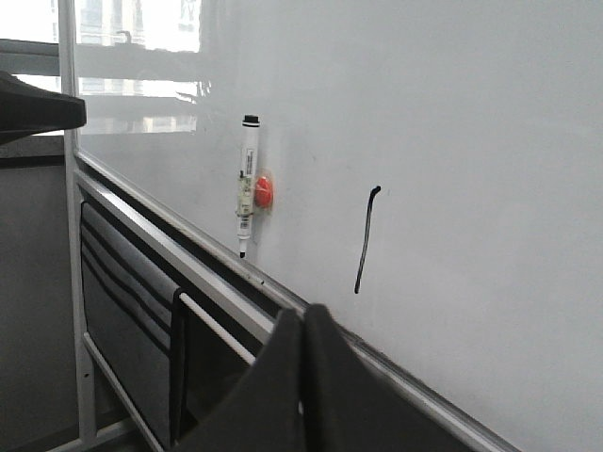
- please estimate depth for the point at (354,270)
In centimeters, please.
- 35.7 cm
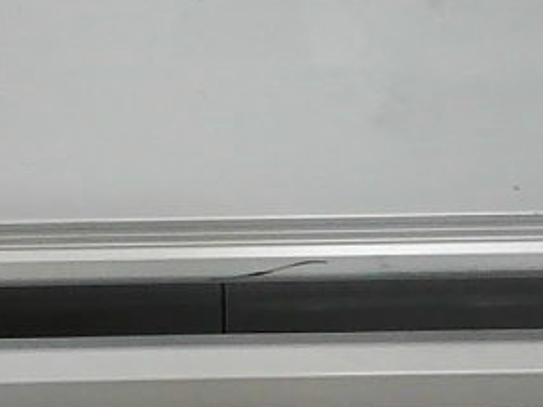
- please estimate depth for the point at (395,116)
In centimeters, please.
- 24.0 cm
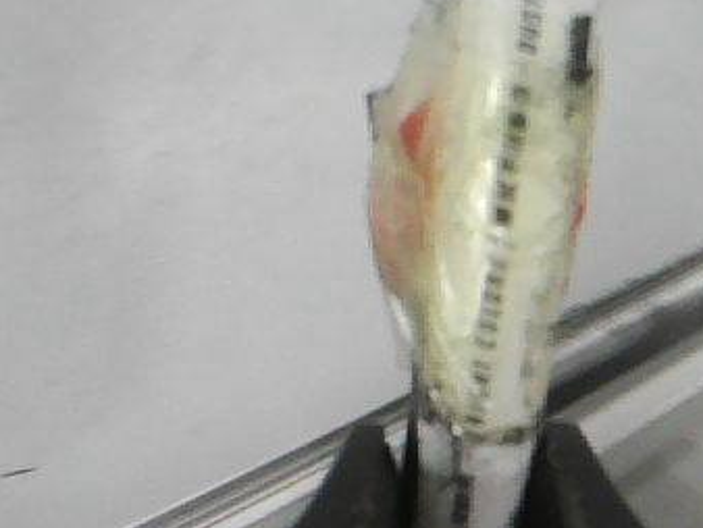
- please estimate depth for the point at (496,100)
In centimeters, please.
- 9.0 cm
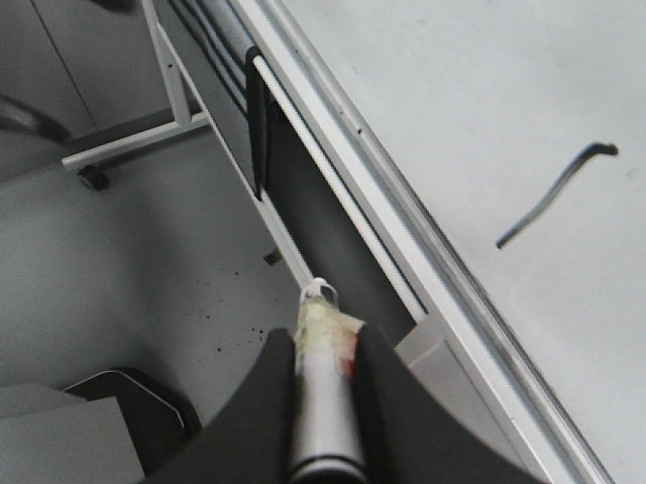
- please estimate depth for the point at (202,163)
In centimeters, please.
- 127.2 cm
